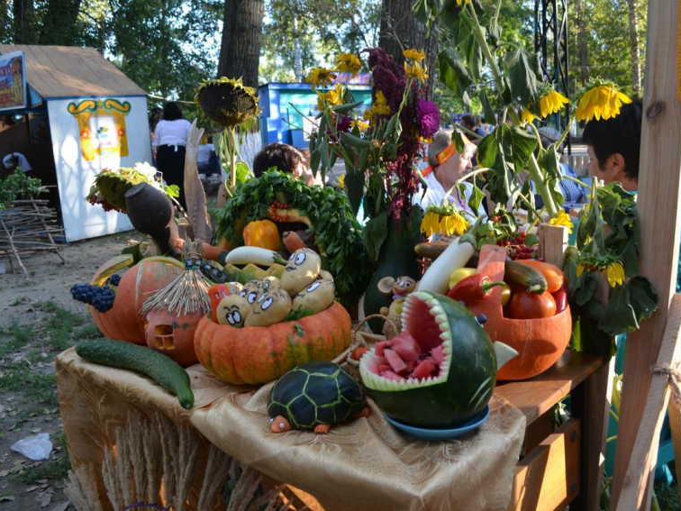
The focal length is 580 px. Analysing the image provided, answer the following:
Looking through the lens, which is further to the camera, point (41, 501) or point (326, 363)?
point (41, 501)

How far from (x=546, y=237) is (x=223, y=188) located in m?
1.87

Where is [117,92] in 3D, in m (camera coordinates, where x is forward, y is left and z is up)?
(9.35, 3.63, 2.65)

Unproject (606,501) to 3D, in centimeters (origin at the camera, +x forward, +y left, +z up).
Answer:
(203, -93, -86)

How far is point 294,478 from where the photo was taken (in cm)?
133

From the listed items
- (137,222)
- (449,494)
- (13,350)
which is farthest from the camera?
(13,350)

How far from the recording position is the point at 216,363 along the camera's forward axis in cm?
166

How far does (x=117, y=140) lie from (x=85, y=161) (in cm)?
66

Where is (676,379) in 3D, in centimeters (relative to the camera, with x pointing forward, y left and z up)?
(162, -93, -34)

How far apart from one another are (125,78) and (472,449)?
10.1 metres

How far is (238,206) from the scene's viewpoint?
247 cm

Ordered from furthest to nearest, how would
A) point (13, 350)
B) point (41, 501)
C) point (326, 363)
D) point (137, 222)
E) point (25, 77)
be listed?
point (25, 77), point (13, 350), point (41, 501), point (137, 222), point (326, 363)

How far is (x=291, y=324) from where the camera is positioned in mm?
1676

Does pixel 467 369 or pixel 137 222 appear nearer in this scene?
pixel 467 369

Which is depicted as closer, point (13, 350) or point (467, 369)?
point (467, 369)

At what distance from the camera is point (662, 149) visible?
1.52 m

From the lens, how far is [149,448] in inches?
78.5

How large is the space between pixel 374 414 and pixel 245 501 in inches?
21.9

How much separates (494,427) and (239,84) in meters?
1.88

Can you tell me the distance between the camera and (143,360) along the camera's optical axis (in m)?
1.84

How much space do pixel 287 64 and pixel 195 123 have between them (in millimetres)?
36880

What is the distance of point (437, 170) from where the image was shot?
13.1 feet

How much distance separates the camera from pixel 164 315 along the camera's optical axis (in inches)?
75.3
